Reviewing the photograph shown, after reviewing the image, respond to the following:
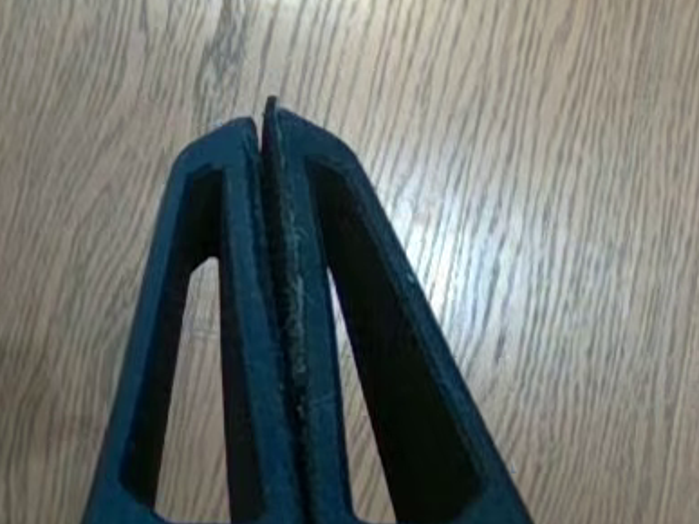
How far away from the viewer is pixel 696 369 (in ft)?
2.09

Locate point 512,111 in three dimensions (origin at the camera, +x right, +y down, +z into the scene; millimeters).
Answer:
(80, -80, 623)

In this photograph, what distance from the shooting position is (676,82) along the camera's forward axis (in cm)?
64.0

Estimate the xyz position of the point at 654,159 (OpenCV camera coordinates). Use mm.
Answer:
(155, -55, 636)

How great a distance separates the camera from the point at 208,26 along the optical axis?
0.60 meters

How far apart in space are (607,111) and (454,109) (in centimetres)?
8.1

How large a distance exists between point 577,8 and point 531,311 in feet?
0.53

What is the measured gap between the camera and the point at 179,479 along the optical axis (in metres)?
0.57

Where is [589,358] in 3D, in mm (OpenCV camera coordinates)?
(119, 49, 627)

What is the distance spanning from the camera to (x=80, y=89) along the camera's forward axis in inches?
23.05

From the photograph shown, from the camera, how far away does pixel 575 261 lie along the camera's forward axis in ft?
2.06

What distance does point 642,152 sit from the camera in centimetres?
63.5

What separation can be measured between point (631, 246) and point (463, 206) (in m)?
0.09

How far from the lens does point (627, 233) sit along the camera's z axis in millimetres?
632

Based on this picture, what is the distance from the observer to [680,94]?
2.100 ft

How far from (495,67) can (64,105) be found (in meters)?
0.23
